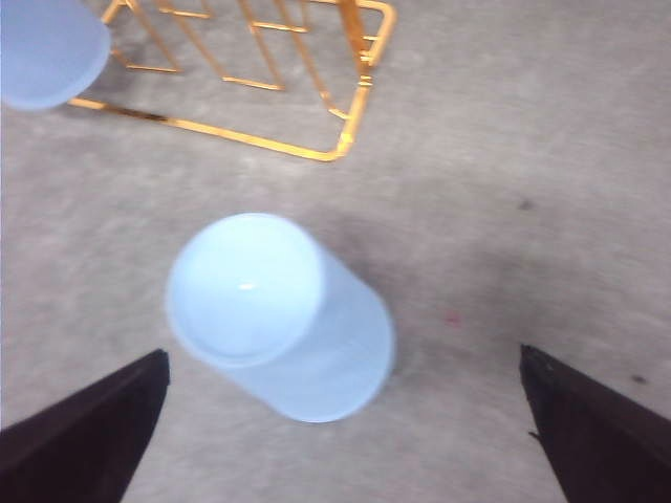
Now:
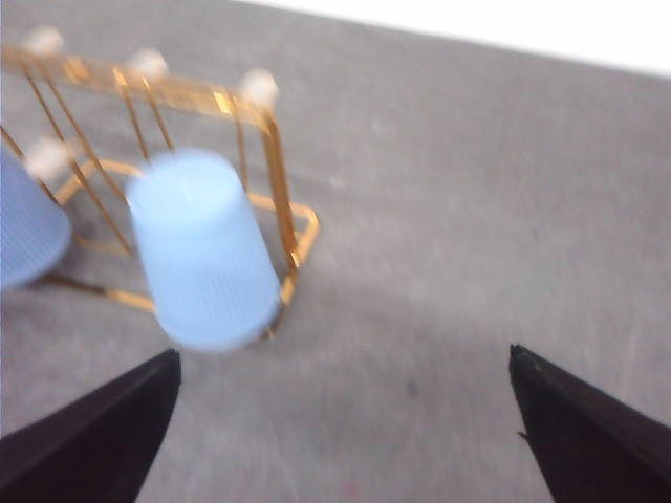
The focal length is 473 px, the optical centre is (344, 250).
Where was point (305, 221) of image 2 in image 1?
[377, 11]
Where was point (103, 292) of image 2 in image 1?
[160, 119]
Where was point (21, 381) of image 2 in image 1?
[93, 215]
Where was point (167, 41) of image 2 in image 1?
out of view
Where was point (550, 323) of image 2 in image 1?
out of view
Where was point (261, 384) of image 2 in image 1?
[339, 202]
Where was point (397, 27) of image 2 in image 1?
out of view
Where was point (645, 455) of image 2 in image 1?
on the gripper
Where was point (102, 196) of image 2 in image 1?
[146, 16]
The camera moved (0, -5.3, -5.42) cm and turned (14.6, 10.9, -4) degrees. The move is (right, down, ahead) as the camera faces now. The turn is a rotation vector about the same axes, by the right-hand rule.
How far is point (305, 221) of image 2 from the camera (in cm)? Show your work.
In image 1: (377, 11)
Lens distortion: small
With the camera's turn undone = (377, 11) rotated by (-14.6, -10.9, 4) degrees = (299, 147)
Parallax in y = 147 - 221 = -74 px
Pixels from centre = 147 - 250 = -103 px
Depth = (focal length · move down - pixels from centre · move ahead) / parallax = (473 · (-5.3) - (-103) · (-5.42)) / (-74) = (-2506.9 - 558.26) / (-74) = -3065.16 / (-74) = 41.4 cm
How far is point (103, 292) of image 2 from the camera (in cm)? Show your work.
In image 1: (160, 119)
Lens distortion: small
With the camera's turn undone = (160, 119) rotated by (-14.6, -10.9, 4) degrees = (63, 220)
Parallax in y = 220 - 292 = -72 px
Pixels from centre = 220 - 250 = -30 px
Depth = (focal length · move down - pixels from centre · move ahead) / parallax = (473 · (-5.3) - (-30) · (-5.42)) / (-72) = (-2506.9 - 162.6) / (-72) = -2669.5 / (-72) = 37.1 cm
